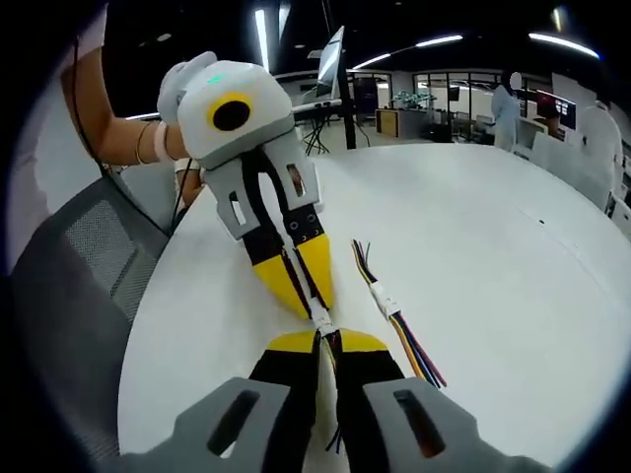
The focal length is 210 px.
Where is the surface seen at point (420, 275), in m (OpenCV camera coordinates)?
(0.089, 0.035, 0.170)

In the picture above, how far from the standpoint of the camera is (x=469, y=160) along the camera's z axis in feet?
1.48

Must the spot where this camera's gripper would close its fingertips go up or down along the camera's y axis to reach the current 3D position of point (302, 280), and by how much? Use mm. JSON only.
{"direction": "up", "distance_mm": 21}

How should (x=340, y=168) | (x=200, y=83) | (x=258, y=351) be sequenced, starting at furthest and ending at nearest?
(x=340, y=168)
(x=258, y=351)
(x=200, y=83)

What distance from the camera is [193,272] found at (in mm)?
210

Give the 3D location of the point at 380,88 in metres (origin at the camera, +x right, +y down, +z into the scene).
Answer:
(1.654, -4.213, 4.596)

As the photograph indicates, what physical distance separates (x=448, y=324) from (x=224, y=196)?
7.65 inches

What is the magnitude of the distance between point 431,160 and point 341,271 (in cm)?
43.1

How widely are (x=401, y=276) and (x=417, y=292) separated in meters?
0.02

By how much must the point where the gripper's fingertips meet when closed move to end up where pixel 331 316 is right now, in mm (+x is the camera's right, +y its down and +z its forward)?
(-4, 6, 23)

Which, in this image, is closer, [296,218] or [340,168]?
[296,218]

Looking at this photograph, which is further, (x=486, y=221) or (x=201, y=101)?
(x=486, y=221)

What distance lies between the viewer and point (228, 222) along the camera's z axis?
0.14 metres

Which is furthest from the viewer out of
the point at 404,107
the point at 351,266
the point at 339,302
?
the point at 404,107

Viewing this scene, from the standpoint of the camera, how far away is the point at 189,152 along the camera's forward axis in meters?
0.11

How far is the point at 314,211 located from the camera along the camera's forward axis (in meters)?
0.14

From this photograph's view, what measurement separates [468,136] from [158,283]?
17.527 ft

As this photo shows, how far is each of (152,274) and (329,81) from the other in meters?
0.63

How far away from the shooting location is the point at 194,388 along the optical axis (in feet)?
0.33

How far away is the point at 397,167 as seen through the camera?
1.348 ft

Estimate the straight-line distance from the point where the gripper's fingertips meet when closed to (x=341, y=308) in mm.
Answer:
28

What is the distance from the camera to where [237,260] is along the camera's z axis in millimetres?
220

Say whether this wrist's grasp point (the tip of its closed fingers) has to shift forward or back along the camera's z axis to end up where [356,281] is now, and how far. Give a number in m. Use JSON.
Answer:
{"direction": "forward", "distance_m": 0.049}

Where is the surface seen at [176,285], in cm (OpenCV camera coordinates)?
(-16.9, 5.7, 19.4)

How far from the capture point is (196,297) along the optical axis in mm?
178

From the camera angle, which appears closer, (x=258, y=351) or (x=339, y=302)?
(x=258, y=351)

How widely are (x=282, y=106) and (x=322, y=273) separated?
0.364 ft
